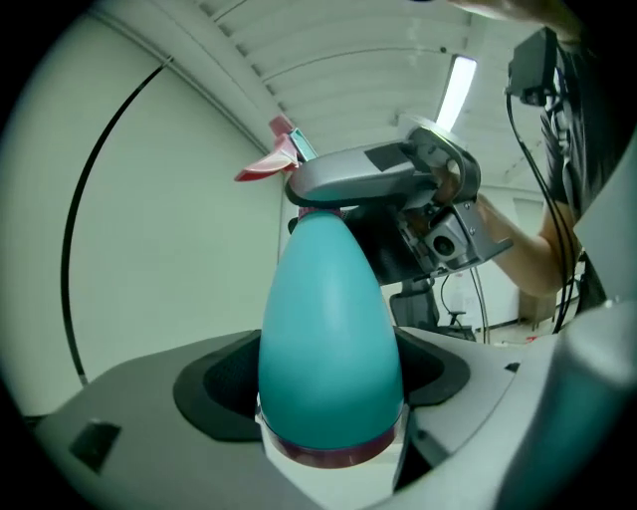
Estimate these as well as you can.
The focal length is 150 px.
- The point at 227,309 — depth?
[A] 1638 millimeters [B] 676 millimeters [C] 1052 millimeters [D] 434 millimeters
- [C] 1052 millimeters
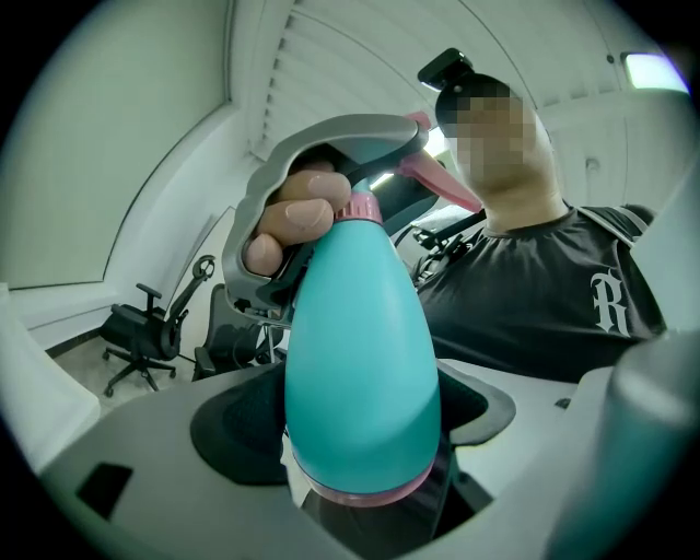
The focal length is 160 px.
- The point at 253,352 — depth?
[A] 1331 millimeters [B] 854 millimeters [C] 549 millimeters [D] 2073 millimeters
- [A] 1331 millimeters
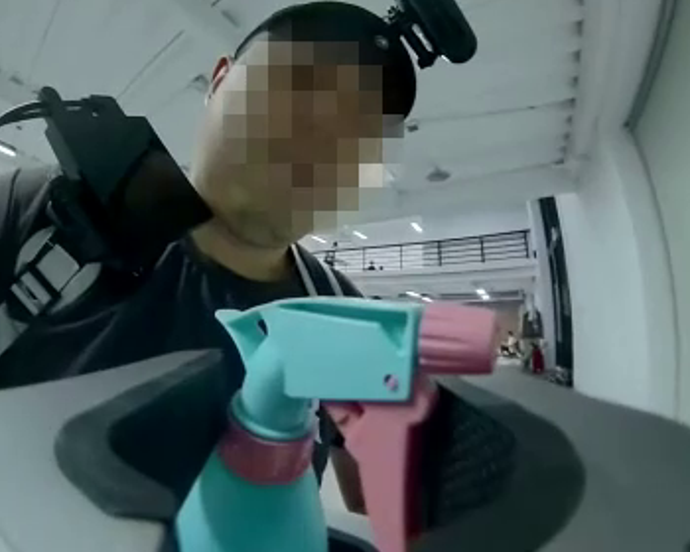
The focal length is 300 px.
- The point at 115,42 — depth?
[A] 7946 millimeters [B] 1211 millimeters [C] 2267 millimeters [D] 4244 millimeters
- [B] 1211 millimeters
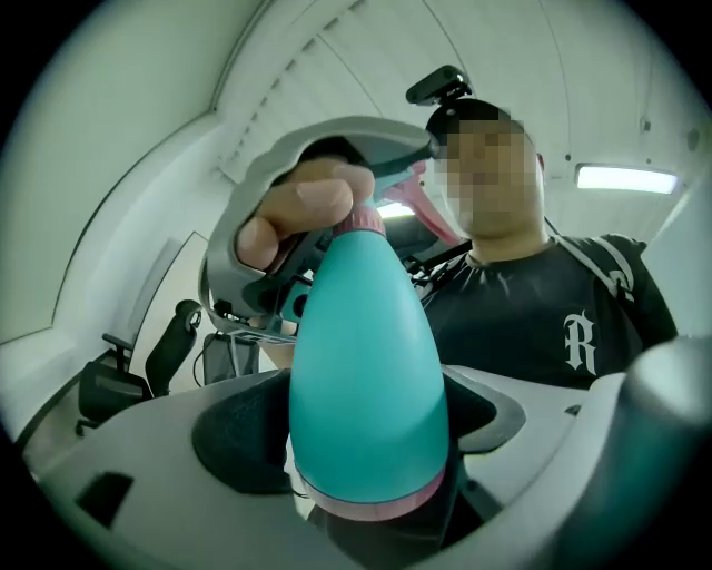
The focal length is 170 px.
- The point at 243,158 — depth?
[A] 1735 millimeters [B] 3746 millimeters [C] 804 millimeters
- [A] 1735 millimeters
